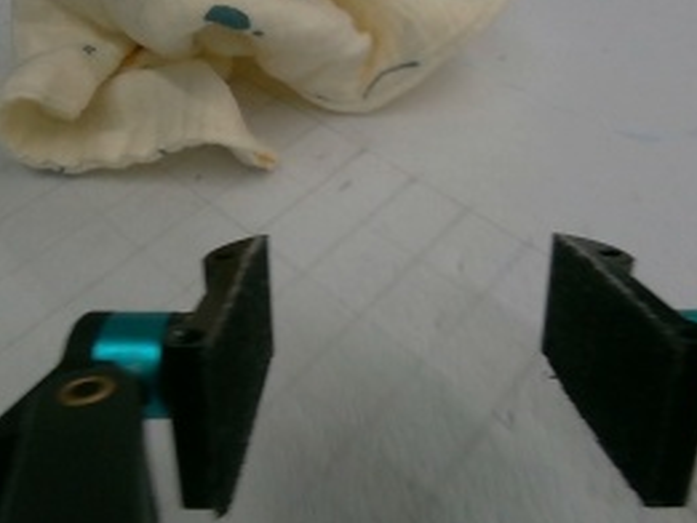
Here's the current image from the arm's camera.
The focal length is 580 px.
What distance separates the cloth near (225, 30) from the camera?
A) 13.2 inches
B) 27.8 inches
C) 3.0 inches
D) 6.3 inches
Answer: D) 6.3 inches
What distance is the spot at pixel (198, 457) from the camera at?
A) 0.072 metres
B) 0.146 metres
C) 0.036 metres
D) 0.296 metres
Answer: A) 0.072 metres
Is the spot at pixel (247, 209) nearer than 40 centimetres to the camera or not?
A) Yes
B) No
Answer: A) Yes
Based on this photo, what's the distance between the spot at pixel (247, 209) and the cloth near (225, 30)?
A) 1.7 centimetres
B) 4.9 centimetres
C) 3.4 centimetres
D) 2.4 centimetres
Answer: B) 4.9 centimetres
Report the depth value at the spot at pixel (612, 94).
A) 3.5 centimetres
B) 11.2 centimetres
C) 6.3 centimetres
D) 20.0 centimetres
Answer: D) 20.0 centimetres
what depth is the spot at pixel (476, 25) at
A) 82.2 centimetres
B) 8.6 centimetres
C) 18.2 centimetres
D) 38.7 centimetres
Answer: C) 18.2 centimetres
